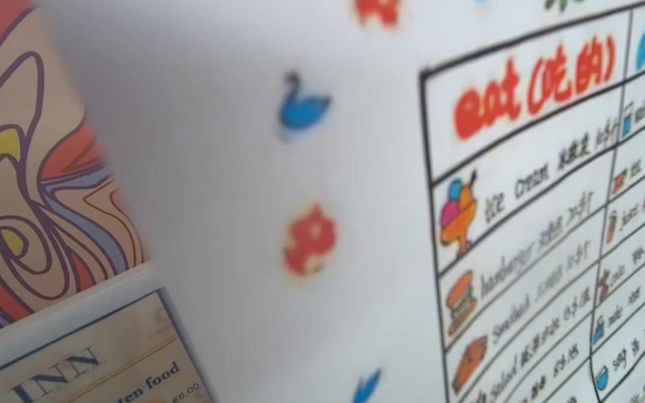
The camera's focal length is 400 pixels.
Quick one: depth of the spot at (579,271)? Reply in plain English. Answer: Approximately 0.100 m.
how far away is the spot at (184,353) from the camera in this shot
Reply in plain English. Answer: It's 0.225 m away.
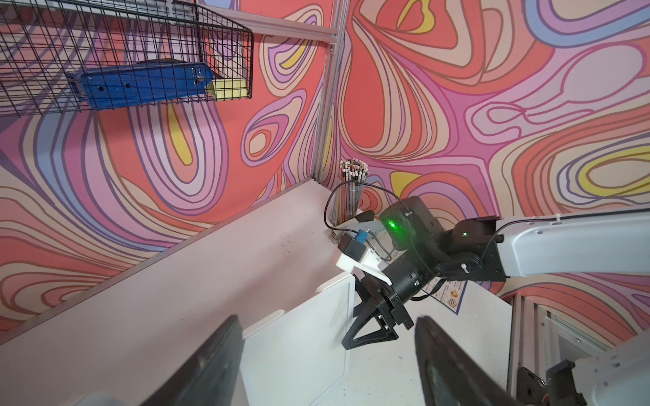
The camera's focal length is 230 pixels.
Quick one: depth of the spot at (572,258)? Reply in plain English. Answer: Approximately 0.272 m.
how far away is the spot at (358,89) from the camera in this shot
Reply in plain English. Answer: It's 0.697 m away.
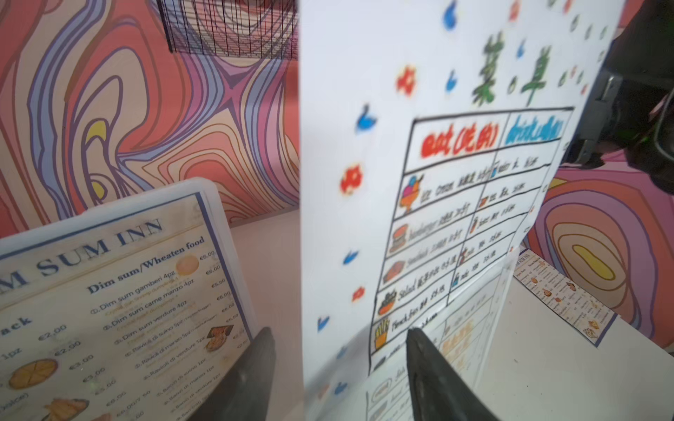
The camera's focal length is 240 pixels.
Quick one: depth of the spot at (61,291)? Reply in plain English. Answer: Approximately 0.163 m.
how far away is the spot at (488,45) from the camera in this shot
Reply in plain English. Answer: It's 0.075 m away.
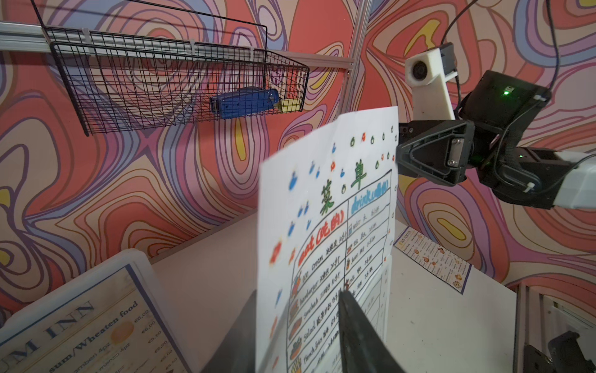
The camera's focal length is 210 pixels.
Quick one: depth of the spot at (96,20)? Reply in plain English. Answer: Approximately 0.332 m.
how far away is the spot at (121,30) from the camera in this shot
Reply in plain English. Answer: It's 0.357 m away.
